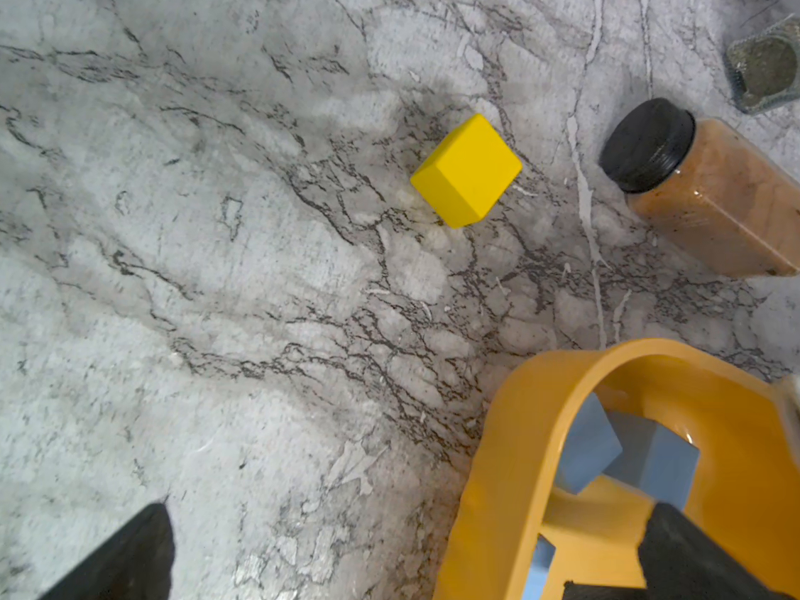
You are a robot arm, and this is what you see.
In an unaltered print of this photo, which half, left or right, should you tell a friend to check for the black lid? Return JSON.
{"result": "right"}
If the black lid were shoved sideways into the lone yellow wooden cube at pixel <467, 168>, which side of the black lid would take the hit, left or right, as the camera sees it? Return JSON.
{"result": "left"}
